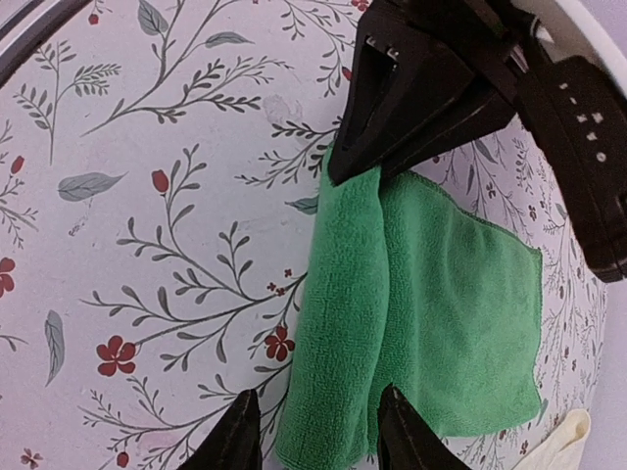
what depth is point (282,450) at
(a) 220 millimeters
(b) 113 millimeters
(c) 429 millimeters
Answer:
(b)
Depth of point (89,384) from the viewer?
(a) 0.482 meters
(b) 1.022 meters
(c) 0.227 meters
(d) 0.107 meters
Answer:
(d)
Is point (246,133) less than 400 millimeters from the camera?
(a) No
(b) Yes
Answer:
(b)
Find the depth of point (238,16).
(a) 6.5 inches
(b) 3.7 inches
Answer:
(a)
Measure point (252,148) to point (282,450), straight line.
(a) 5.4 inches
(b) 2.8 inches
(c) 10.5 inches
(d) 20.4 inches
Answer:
(a)
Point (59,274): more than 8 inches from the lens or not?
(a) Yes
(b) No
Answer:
(b)
